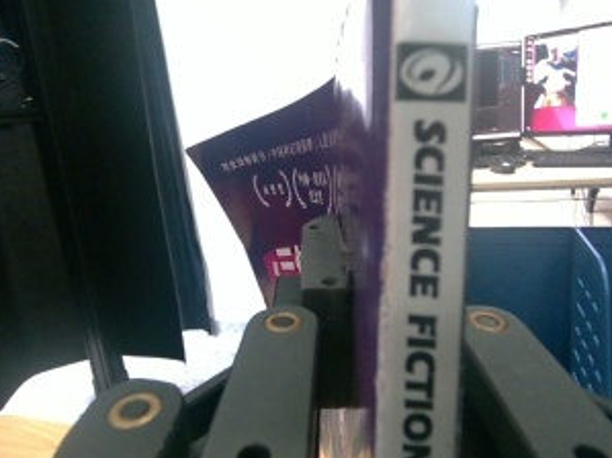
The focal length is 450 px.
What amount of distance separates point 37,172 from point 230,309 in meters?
1.002

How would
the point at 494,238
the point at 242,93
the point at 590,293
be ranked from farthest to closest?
1. the point at 242,93
2. the point at 494,238
3. the point at 590,293

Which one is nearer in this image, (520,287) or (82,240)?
(520,287)

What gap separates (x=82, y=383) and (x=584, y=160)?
1.904m

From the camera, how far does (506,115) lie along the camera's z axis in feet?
5.272

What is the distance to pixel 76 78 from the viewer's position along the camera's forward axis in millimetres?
1410

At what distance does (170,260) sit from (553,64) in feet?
4.927

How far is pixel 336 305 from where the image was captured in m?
0.080

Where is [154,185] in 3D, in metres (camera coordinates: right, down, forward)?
(-0.485, -0.142, 1.445)

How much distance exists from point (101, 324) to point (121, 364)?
18.6 cm

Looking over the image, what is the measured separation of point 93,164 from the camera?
1.462m

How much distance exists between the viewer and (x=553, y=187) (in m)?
1.277

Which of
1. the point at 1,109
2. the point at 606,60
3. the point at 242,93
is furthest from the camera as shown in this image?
the point at 242,93

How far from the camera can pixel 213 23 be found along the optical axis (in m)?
1.787

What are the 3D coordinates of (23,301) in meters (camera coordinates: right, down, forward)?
(-0.916, 0.236, 1.471)

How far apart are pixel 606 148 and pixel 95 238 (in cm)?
177.7

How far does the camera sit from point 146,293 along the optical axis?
5.085 ft

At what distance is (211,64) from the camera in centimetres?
182.6

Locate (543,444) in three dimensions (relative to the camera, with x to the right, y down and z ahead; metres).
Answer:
(0.026, 0.024, 0.049)

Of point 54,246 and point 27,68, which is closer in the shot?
point 27,68

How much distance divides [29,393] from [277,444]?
1819mm

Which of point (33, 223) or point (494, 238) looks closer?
point (494, 238)

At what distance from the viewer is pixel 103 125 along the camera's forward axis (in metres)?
1.427
